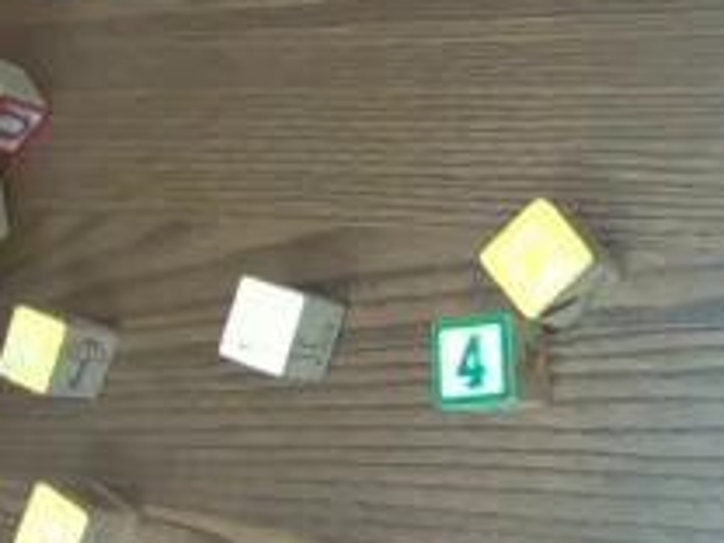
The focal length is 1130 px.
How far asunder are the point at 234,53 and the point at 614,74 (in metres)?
0.172

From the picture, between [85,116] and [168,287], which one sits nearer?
[168,287]

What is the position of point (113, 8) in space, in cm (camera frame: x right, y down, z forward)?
(-10.8, -11.7, 53.4)

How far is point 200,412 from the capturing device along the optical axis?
0.471 meters

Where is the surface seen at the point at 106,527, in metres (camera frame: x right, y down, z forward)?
(-0.099, 0.102, 0.464)

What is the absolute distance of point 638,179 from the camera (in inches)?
15.15

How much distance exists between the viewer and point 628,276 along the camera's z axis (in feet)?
1.251

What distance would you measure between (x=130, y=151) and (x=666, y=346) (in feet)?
0.851

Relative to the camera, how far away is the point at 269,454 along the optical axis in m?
0.450

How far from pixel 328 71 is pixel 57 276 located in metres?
0.158

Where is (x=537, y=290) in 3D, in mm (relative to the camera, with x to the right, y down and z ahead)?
(58, 6, 365)

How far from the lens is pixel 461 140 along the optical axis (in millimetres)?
426

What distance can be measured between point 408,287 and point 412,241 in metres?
0.017

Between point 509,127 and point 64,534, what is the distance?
234 millimetres

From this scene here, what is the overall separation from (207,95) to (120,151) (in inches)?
1.97

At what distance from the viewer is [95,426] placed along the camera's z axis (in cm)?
50.1

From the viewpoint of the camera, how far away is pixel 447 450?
40.8 centimetres

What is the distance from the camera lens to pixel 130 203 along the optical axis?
510 mm

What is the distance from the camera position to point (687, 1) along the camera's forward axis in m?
0.386
